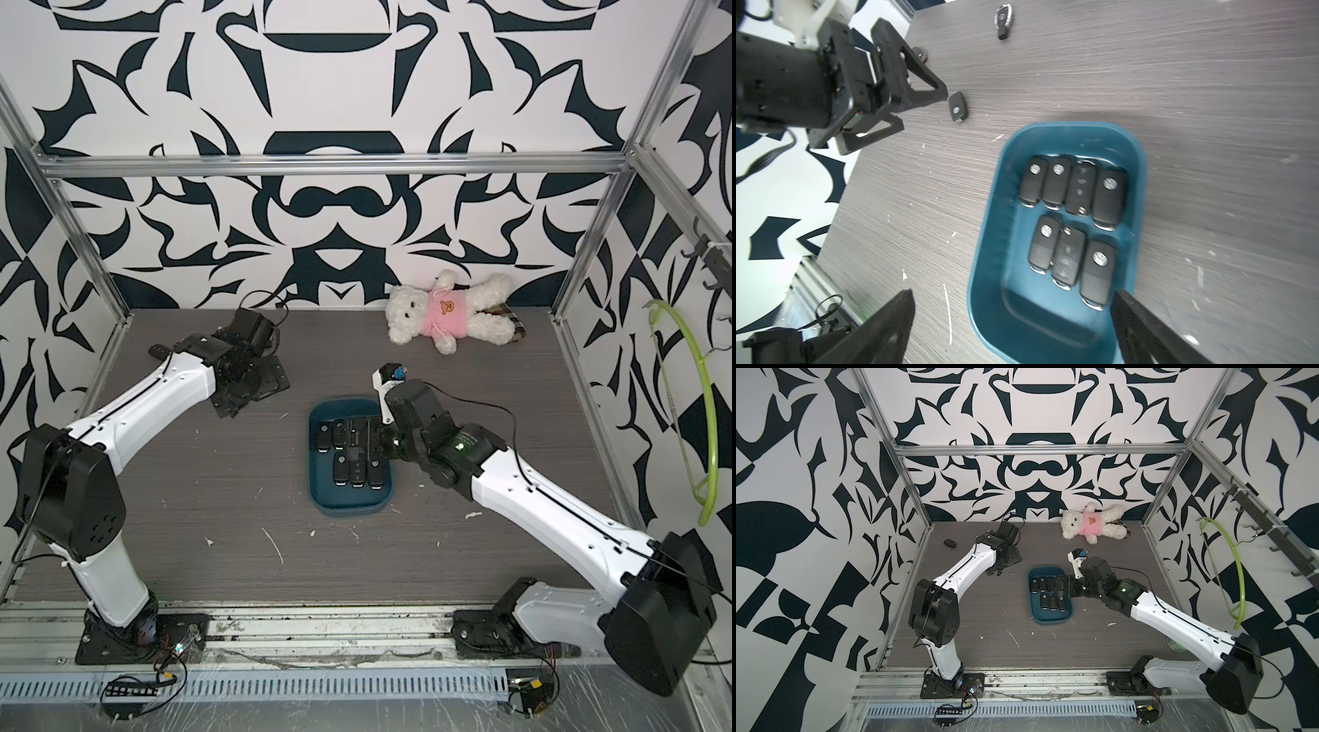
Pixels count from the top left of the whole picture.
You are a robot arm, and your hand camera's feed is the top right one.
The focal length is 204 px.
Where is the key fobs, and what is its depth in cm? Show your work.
Position in the image: (1108, 192)
Endpoints: (1104, 226), (1113, 170)
Size in pixels = √((1113 − 1104)² + (226 − 170)²) = 57 px
Physical size ≈ 6.3 cm
Depth = focal length × physical size ÷ size in pixels = 204 × 6.3 ÷ 57 = 22.5 cm
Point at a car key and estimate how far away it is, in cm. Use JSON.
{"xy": [958, 107], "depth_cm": 41.7}
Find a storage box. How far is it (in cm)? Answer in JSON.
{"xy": [988, 226], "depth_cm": 25.9}
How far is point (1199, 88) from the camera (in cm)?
24.8
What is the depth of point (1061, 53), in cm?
35.3
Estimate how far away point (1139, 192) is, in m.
0.189
